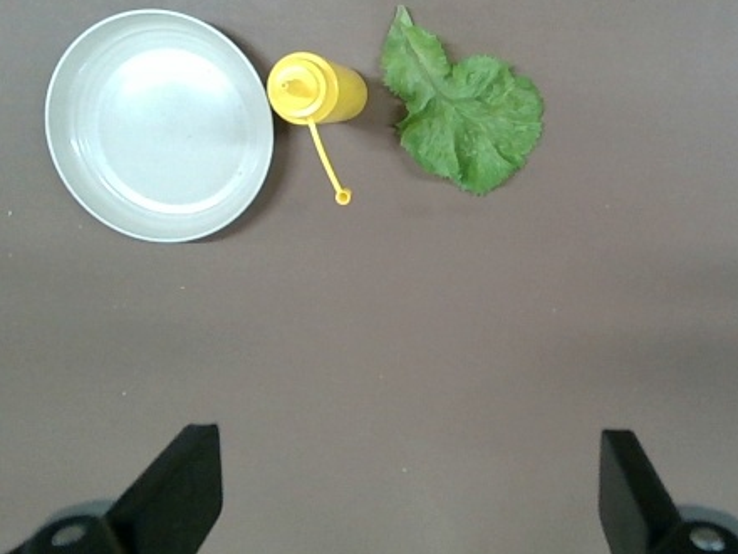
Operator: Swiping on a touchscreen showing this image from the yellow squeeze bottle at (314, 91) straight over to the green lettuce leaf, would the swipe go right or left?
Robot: Right.
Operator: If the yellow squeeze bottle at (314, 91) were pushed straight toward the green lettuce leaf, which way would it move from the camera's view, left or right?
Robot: Right.
